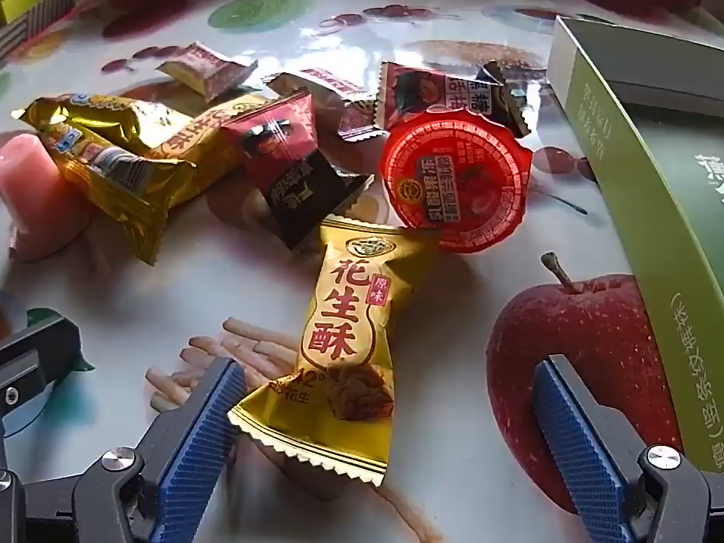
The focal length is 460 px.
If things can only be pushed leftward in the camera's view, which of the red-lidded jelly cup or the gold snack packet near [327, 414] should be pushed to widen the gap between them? the gold snack packet
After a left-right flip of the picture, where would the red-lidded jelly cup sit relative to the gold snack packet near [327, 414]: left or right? left
